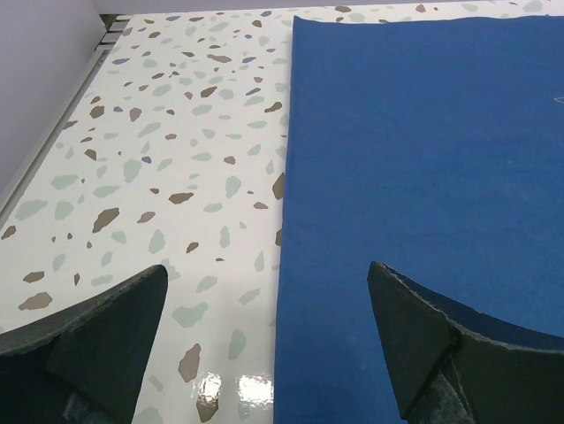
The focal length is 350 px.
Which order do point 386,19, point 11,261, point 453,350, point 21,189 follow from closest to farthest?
point 453,350, point 11,261, point 21,189, point 386,19

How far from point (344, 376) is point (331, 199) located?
0.121 metres

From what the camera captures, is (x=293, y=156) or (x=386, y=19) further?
(x=386, y=19)

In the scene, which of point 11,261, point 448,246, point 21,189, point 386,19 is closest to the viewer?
point 448,246

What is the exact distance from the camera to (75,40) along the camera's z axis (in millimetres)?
429

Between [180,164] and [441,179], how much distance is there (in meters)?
0.209

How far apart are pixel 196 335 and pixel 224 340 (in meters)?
0.017

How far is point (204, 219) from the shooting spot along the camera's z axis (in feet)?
0.843

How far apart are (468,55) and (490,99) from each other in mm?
70

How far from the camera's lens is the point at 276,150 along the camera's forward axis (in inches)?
11.57

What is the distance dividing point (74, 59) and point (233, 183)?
1.016 ft

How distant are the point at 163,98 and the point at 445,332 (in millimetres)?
341

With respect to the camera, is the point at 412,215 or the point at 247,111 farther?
the point at 247,111

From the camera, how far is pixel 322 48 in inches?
14.39

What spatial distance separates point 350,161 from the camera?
0.274 metres

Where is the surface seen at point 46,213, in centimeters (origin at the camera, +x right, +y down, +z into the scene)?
(-18.6, 0.1, 27.2)

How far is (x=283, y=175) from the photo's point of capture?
27.7 cm

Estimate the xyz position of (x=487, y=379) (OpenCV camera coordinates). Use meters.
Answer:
(0.039, 0.032, 0.064)

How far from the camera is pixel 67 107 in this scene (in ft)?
1.252

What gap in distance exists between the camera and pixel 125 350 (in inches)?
4.30

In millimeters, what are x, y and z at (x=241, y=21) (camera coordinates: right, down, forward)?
(-50, -237, 428)

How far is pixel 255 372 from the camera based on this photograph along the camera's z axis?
0.634 ft
